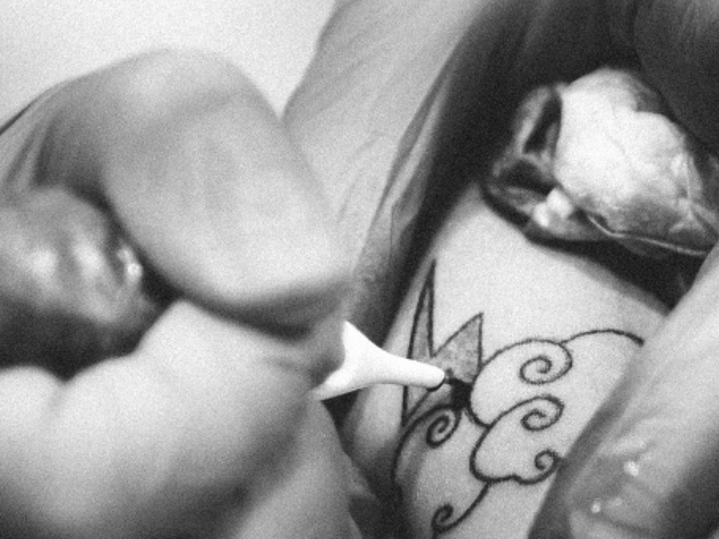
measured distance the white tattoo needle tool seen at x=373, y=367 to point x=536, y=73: 3.6 inches
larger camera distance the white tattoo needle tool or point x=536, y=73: point x=536, y=73
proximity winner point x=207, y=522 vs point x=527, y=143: point x=207, y=522
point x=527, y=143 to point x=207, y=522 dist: 4.6 inches
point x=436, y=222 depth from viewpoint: 14.6 inches
